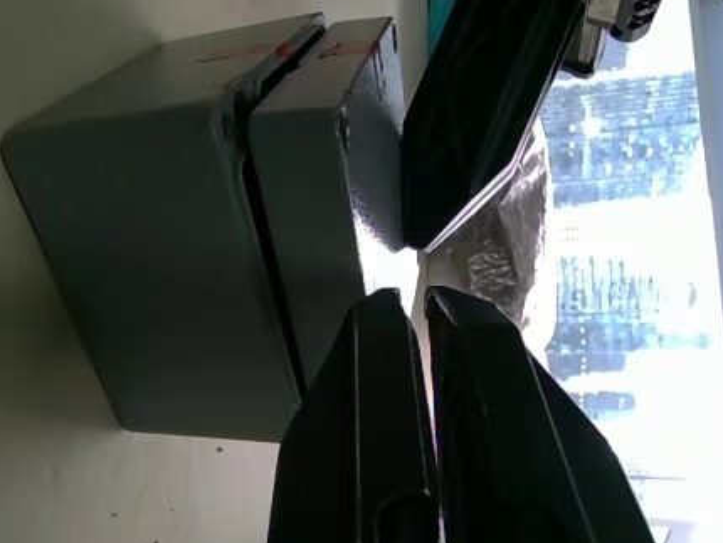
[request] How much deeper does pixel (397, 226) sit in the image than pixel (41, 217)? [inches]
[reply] 1.2 inches
